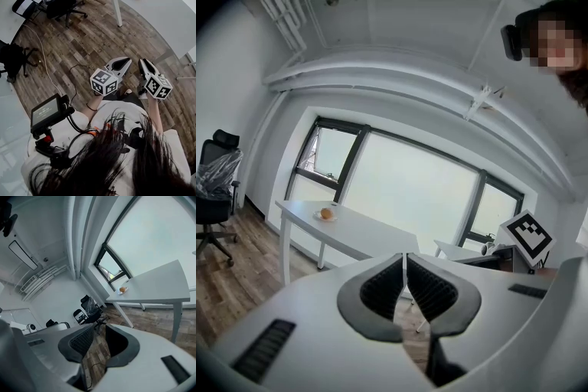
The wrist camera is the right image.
depth of the long white table seen at (368, 233): 693 mm
pixel (410, 133) to pixel (306, 220) depth separation: 730 mm
camera-to-small white plate seen at (318, 215) distance: 647 mm
pixel (470, 158) depth estimate: 1196 mm
sensor-to-pixel (473, 186) distance: 1348 mm
real distance the long white table seen at (368, 233) to the small white plate seen at (318, 215): 323 mm
farther object (pixel (381, 90) | pixel (428, 229)): Pixel (428, 229)
pixel (479, 179) depth estimate: 1300 mm
